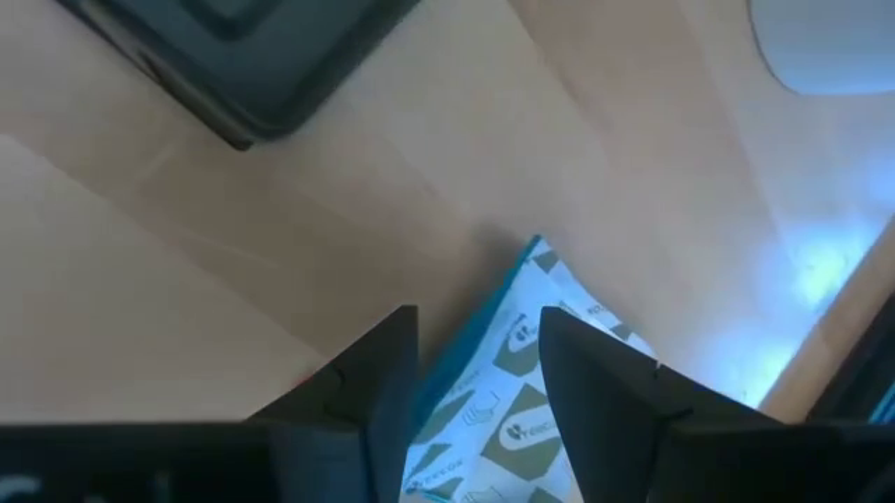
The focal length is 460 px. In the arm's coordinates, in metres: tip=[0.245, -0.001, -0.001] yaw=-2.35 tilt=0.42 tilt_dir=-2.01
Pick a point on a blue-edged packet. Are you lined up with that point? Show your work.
Blue-edged packet: pixel (511, 405)
Where the gripper would land: (473, 317)
Gap right in the picture ~ 0.010 m
Gap up in the picture ~ -0.026 m
Picture right, in the arm's axes = (cos(yaw), sin(yaw)) = (cos(-2.35), sin(-2.35)) = (-0.703, -0.711)
Picture up, in the arm's axes = (-sin(yaw), cos(yaw)) = (0.711, -0.703)
Move = gap right * picture right + gap up * picture up = 0.010 * (-0.703, -0.711) + (-0.026) * (0.711, -0.703) = (-0.026, 0.011) m
Goal = tip + move = (0.245, -0.001) + (-0.026, 0.011) = (0.219, 0.010) m
Length of the move = sqrt((-0.026)**2 + 0.011**2) = 0.028 m
Lined up (within 0.02 m)? 0.028 >= 0.02, so no
